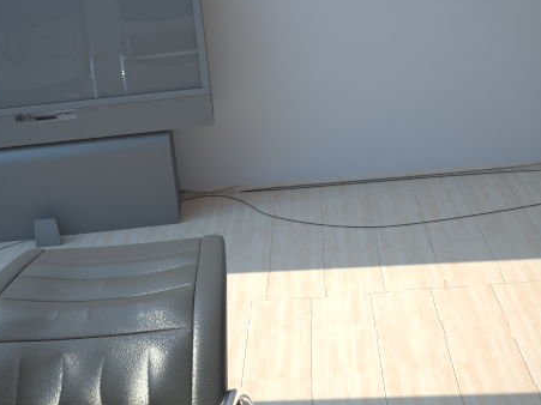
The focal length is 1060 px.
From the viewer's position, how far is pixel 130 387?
2558 millimetres

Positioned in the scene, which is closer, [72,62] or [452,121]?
[72,62]

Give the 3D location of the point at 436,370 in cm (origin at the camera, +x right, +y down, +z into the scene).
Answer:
(58, 59, 373)

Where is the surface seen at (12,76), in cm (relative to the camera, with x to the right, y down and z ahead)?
(-129, -63, 535)

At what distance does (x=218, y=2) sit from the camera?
5.69m

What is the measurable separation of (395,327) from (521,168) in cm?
214

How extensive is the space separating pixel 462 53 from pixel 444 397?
2.66 m

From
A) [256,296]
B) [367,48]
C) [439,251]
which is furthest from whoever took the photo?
[367,48]

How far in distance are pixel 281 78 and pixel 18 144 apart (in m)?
1.44

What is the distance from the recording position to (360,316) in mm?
4226

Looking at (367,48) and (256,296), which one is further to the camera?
(367,48)

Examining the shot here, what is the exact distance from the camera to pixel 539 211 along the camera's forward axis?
5219 millimetres

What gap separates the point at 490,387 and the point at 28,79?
293 cm

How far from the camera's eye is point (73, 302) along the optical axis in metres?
2.85

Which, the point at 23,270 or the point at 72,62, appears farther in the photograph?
the point at 72,62

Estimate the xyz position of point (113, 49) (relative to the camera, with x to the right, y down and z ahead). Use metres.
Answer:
(-0.79, -0.76, 5.34)

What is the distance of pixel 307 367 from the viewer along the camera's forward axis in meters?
3.85

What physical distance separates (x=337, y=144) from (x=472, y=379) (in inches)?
97.1

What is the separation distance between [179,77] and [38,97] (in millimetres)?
717

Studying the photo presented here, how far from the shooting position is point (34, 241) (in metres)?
5.51

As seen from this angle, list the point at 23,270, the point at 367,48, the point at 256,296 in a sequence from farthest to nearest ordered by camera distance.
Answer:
the point at 367,48 > the point at 256,296 > the point at 23,270

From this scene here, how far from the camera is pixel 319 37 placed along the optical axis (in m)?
5.73

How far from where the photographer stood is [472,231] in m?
5.03
